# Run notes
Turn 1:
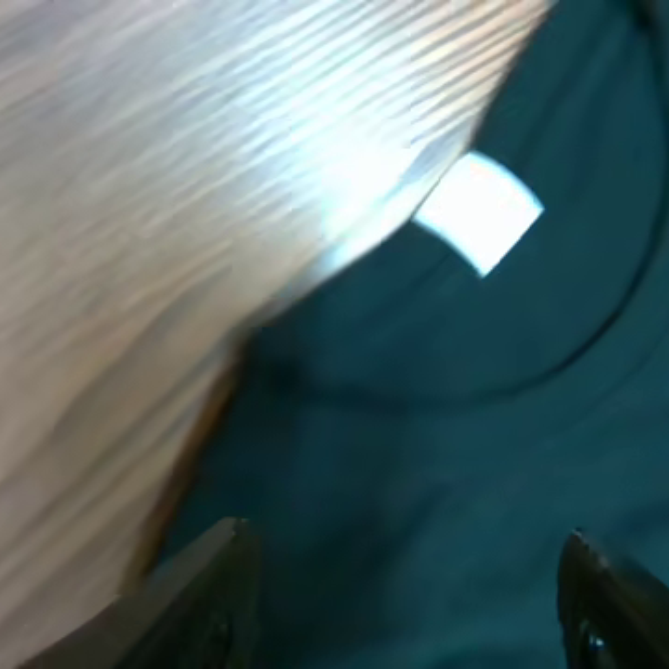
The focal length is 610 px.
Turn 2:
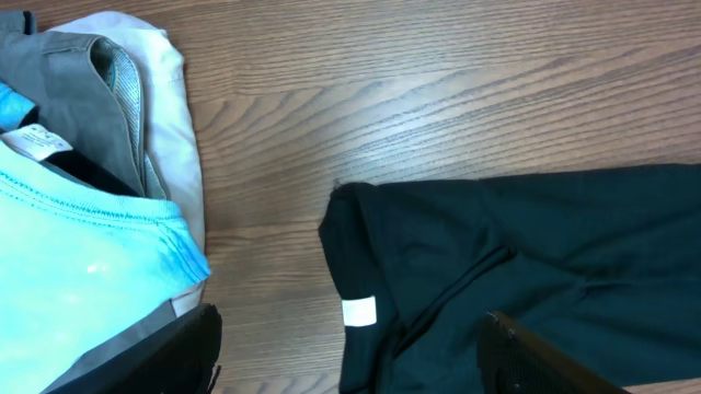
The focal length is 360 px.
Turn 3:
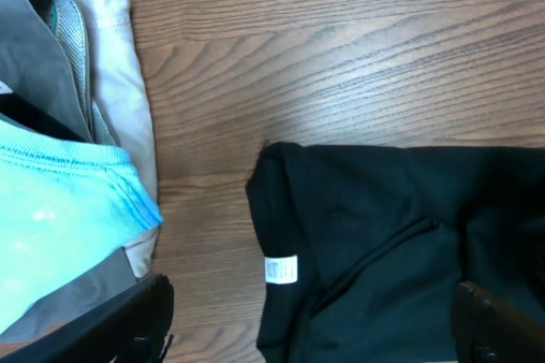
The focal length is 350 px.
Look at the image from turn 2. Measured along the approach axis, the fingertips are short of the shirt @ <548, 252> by 22.4cm.
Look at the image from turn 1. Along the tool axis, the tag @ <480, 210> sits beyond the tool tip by 13.9cm.
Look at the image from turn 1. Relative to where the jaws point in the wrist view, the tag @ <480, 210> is 1.8cm up.
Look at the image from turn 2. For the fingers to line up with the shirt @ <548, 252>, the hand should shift 19.8cm to the right.
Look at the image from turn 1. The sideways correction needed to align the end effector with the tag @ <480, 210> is 2.4cm to the right.
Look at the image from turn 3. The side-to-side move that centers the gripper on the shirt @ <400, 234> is 8.5cm to the right.
